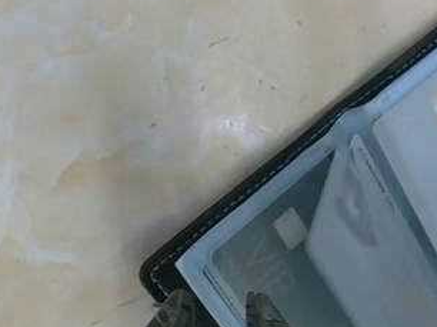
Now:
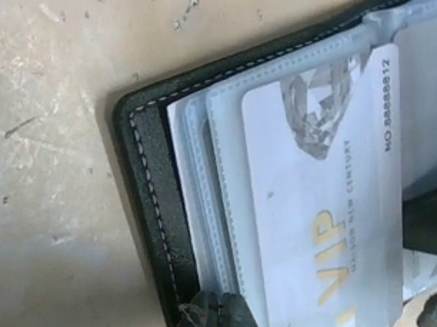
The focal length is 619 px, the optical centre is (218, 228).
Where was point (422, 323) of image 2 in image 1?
moved
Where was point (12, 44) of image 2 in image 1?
out of view
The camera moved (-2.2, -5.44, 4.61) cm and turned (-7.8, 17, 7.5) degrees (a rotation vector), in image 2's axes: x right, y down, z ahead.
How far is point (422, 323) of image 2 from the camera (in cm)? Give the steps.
Same point in image 1: it moved, so can't triangulate
Estimated depth ≈ 16.3 cm
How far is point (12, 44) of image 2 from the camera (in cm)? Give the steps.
Same point in image 1: out of view, so can't triangulate
Estimated depth ≈ 11.1 cm
